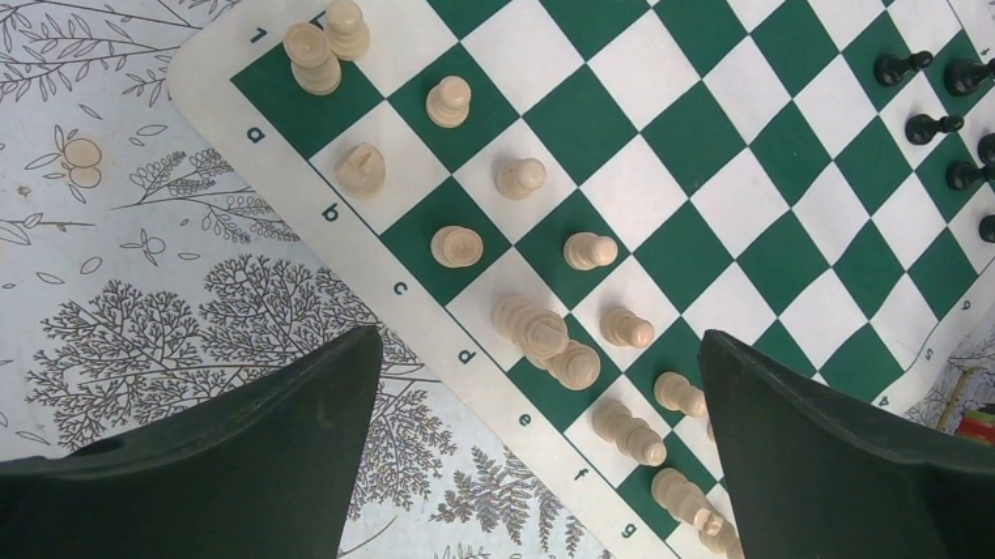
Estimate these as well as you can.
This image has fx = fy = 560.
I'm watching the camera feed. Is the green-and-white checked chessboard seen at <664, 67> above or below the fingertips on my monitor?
Above.
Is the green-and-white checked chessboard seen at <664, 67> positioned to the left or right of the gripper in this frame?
Right.
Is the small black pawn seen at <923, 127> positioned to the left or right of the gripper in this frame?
Right.
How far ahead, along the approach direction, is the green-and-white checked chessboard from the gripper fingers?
14.3 cm.
